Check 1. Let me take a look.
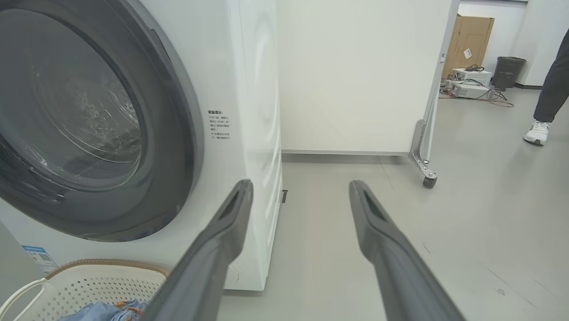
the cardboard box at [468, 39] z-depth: 252.7cm
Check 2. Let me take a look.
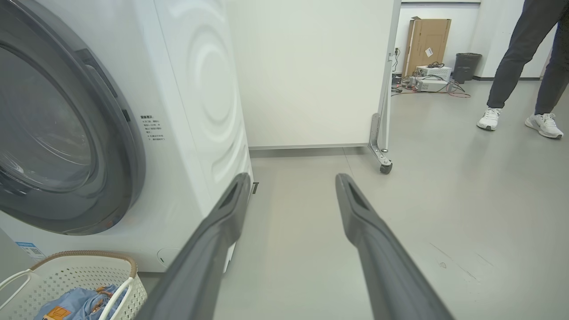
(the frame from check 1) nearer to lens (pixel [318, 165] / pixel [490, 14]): pixel [318, 165]
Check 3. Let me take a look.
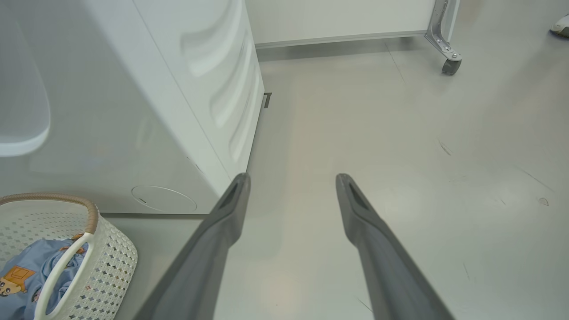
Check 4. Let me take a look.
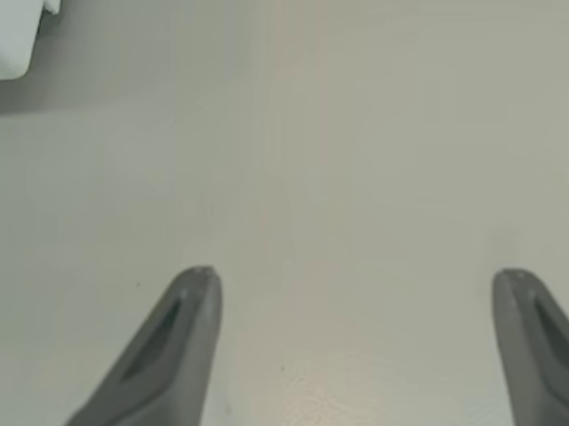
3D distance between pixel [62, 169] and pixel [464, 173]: 18.3cm
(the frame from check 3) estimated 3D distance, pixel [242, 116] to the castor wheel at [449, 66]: 64.8cm
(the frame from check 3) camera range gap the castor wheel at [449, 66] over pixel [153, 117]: 41.2cm
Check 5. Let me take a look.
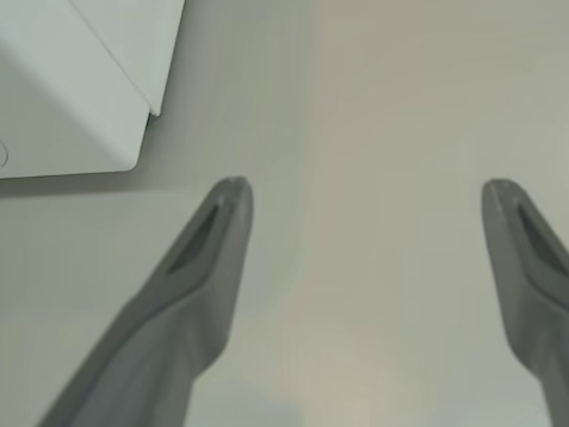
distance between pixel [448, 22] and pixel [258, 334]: 24.5cm
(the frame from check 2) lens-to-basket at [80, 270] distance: 53.6cm
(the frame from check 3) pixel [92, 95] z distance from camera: 21.5cm
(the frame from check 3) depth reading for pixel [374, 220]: 8.3cm
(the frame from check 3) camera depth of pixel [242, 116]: 49.9cm
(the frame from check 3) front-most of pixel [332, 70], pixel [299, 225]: pixel [299, 225]
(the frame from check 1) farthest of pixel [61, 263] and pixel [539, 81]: pixel [539, 81]
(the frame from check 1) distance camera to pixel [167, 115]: 32.4cm
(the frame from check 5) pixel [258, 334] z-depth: 32.2cm
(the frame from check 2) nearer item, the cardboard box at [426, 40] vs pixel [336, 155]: pixel [336, 155]
